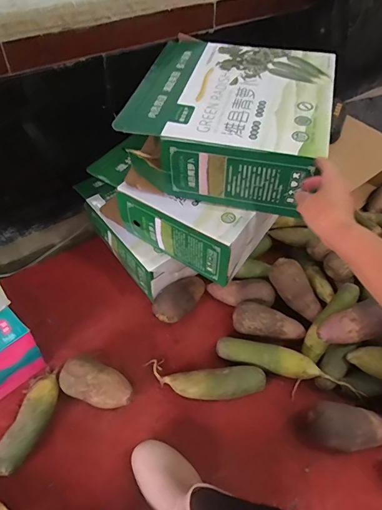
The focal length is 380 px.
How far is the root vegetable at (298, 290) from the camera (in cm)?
86.7
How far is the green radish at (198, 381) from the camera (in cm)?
75.2
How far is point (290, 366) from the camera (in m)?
0.750
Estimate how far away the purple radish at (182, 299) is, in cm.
87.6
